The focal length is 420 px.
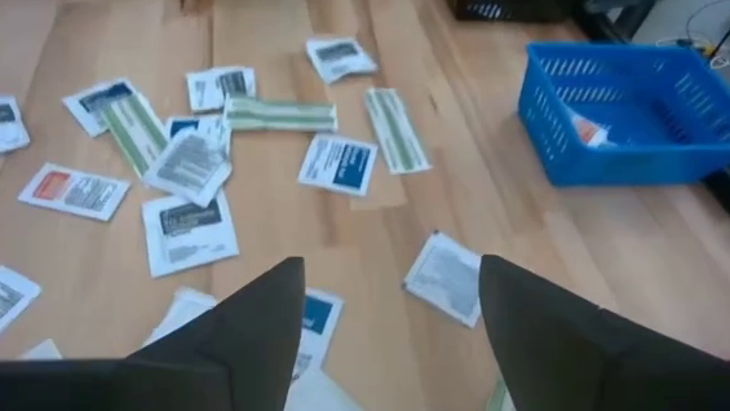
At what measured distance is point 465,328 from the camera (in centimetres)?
25.2

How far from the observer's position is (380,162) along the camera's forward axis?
0.316 metres

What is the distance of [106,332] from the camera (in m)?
0.225

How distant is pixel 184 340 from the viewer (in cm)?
6.1

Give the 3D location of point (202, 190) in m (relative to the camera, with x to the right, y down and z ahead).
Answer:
(-0.110, -0.010, 0.280)

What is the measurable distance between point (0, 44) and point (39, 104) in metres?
0.088

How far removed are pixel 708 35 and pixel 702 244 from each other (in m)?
2.492

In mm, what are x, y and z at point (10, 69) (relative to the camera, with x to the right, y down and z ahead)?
(-284, -110, 325)

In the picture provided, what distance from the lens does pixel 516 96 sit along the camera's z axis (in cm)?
37.9

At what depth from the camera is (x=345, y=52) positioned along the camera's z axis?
15.06 inches

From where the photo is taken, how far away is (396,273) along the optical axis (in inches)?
10.52

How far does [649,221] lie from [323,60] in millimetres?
294

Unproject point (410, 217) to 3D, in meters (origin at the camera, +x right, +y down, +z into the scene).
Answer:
(0.031, 0.008, 0.292)

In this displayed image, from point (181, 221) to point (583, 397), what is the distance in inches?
9.95

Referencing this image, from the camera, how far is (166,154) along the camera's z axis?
0.964 feet

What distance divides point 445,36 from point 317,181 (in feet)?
0.736

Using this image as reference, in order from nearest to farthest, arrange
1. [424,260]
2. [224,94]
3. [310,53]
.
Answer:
1. [424,260]
2. [224,94]
3. [310,53]

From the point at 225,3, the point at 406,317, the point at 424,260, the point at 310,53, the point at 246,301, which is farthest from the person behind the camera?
the point at 225,3

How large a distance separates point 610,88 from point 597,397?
0.379 m

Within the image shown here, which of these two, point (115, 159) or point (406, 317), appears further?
point (115, 159)

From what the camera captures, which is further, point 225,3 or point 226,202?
point 225,3

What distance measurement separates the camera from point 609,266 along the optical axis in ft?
0.950

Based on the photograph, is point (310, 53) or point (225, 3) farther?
point (225, 3)
